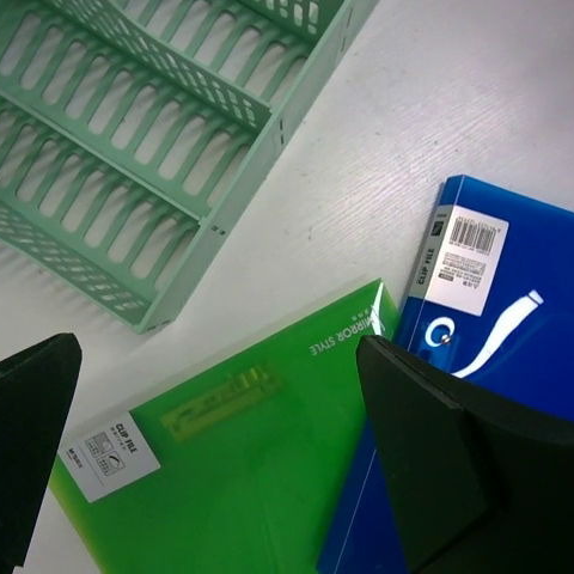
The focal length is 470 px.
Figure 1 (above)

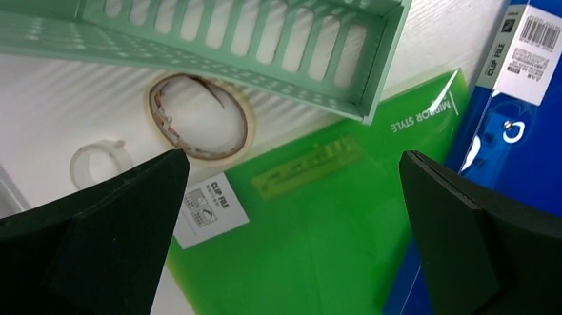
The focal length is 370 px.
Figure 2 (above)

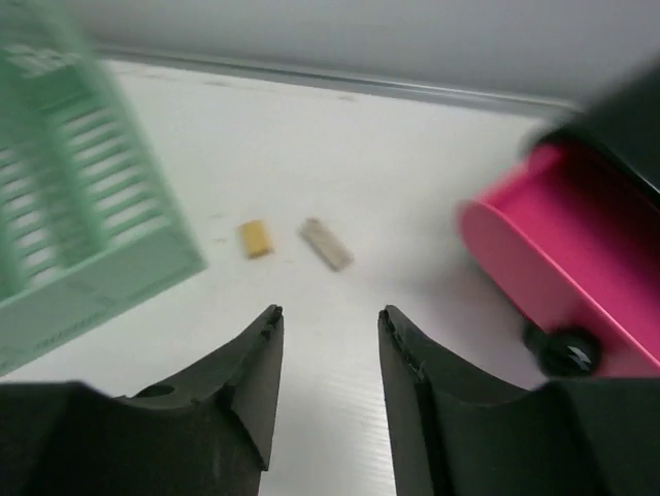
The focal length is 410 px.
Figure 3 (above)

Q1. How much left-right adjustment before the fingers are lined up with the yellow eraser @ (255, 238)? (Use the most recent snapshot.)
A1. 7.1 cm to the left

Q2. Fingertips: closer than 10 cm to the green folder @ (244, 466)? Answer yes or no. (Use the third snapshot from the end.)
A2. No

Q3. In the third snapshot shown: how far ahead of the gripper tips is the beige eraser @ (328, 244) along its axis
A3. About 17.2 cm

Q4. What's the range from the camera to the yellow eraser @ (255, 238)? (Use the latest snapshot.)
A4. About 37.9 cm

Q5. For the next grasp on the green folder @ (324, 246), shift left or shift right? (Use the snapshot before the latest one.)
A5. Right

